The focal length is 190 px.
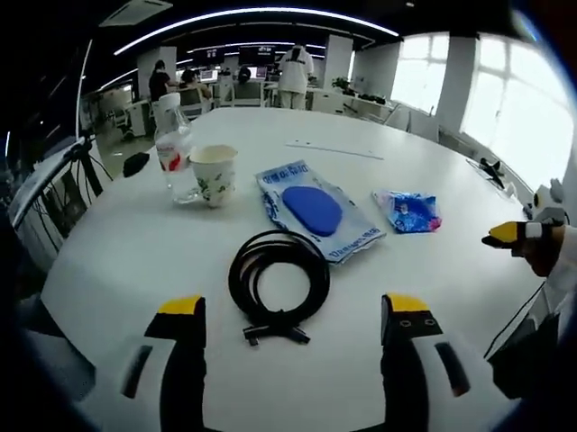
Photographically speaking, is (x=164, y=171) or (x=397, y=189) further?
(x=397, y=189)

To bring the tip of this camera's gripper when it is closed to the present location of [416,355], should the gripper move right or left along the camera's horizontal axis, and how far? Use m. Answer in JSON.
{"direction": "right", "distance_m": 0.044}

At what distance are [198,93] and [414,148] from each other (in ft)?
8.349

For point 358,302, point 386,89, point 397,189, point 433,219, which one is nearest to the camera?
point 358,302

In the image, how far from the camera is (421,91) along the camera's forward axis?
2418 millimetres

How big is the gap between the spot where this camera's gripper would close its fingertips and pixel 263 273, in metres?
0.087

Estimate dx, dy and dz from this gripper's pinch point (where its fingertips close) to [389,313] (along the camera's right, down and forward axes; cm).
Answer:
(4.7, -0.4, -5.2)

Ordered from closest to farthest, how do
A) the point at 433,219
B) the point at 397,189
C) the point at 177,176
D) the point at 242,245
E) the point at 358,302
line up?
the point at 358,302 < the point at 242,245 < the point at 177,176 < the point at 433,219 < the point at 397,189

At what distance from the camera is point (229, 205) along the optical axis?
0.286 meters

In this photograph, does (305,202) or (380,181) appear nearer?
(305,202)

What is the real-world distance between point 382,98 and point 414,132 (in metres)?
2.328

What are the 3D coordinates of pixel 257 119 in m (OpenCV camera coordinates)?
(-0.154, -0.398, 0.711)

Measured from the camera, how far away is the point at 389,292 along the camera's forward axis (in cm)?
19.5

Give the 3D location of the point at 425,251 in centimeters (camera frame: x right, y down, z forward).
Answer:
(21.0, 5.9, 24.7)

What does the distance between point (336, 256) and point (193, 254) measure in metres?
0.177

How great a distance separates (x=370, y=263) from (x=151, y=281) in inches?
10.91

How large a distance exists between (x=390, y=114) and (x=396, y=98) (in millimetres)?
2403

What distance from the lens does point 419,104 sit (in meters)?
2.576

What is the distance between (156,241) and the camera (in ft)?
0.704

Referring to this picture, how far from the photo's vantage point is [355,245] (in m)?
0.226

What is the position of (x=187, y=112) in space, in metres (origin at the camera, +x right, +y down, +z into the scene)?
(-1.545, -1.480, 2.123)

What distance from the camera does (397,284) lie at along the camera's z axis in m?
0.203

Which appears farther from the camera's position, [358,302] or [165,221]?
[165,221]

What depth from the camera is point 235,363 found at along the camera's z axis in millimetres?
126

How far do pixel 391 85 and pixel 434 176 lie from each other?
455.5cm

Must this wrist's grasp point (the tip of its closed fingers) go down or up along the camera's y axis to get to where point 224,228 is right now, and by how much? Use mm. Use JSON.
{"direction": "up", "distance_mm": 32}

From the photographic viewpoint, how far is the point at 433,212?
305 mm
